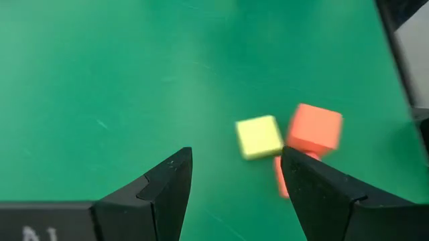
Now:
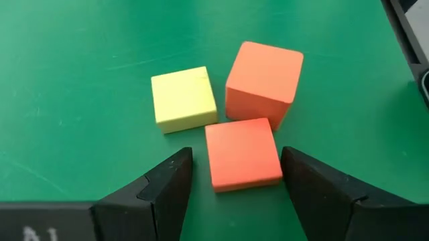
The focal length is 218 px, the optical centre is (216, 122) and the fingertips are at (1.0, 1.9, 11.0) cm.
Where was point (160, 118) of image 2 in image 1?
[248, 151]
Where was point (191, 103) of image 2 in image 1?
[265, 142]
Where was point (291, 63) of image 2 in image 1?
[333, 120]
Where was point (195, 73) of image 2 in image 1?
[266, 121]
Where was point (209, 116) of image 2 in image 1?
[277, 150]
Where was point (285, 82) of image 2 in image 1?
[328, 133]
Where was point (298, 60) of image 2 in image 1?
[338, 119]
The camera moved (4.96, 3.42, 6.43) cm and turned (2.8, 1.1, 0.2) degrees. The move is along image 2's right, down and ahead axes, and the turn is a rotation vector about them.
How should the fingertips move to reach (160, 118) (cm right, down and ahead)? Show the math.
Match in image 1: (248, 151)
Lens distortion: small
Without the rotation = (248, 151) rotated by (-2.8, -1.1, -0.2) degrees = (244, 162)
Shift in x = 244 - 160 = 84 px
Pixels from centre = 244 - 216 = 28 px
Depth = (focal length * move right - pixels from centre * move ahead) / shift = (218 * 4.96 - 28 * 6.43) / 84 = (1081.28 - 180.04) / 84 = 901.24 / 84 = 10.7 cm
Right of the camera = (x - centre x) * depth / focal length = (160 - 216) * 10.7 / 218 = -2.7 cm
Down from the camera = (y - centre y) * depth / focal length = (118 - 122) * 10.7 / 218 = -0.2 cm
From the fingertips = (right, down, depth) - fingertips = (-2.7, -0.2, 10.7) - (1.0, 1.9, 11.0) = (-3.7, -2.1, -0.3) cm
Would the fingertips close on that exact spot? no
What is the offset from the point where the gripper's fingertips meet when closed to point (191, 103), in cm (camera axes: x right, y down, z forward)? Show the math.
Match in image 1: (265, 142)
Lens distortion: small
Without the rotation = (265, 142) rotated by (-2.8, -1.1, -0.2) degrees = (261, 153)
Shift in x = 261 - 191 = 70 px
Pixels from centre = 261 - 216 = 45 px
Depth = (focal length * move right - pixels from centre * move ahead) / shift = (218 * 4.96 - 45 * 6.43) / 70 = (1081.28 - 289.35) / 70 = 791.93 / 70 = 11.3 cm
Right of the camera = (x - centre x) * depth / focal length = (191 - 216) * 11.3 / 218 = -1.3 cm
Down from the camera = (y - centre y) * depth / focal length = (103 - 122) * 11.3 / 218 = -1.0 cm
From the fingertips = (right, down, depth) - fingertips = (-1.3, -1.0, 11.3) - (1.0, 1.9, 11.0) = (-2.3, -2.9, 0.3) cm
Would the fingertips close on that exact spot? no
